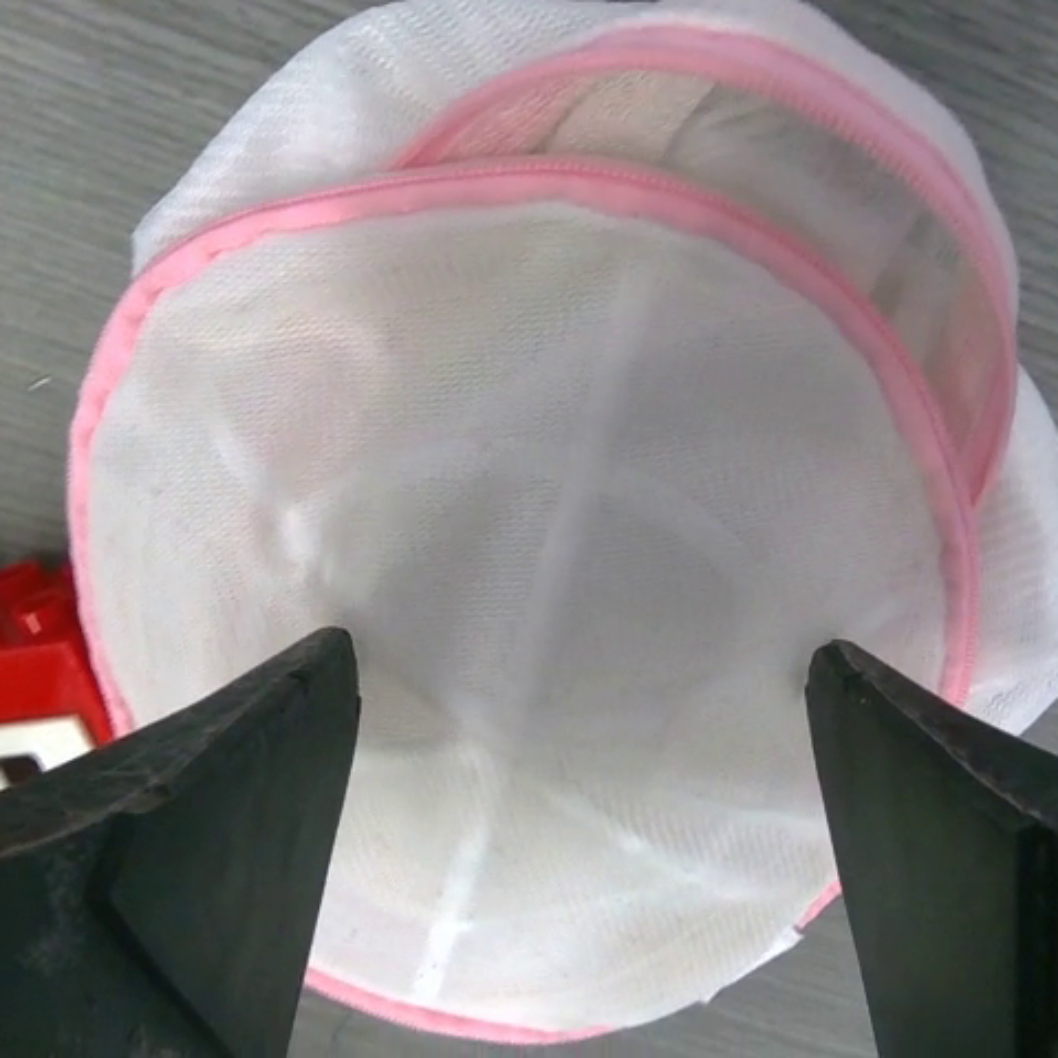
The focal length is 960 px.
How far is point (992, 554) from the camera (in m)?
0.145
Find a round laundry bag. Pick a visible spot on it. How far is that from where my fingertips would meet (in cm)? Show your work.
Where the fingertips would meet: at (579, 656), depth ≈ 14.9 cm
Round laundry bag: at (560, 406), depth ≈ 13.1 cm
Ahead = object depth - fingertip depth = 13.1 - 14.9 = -1.8 cm
Right of the fingertips ≈ -0.2 cm
Down from the fingertips ≈ -3.6 cm
Straight-line distance = √(ahead² + right² + down²) = √((-1.8)² + (-0.2)² + (-3.6)²) = 4.0 cm
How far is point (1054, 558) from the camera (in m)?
0.144
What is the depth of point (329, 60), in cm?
12.0
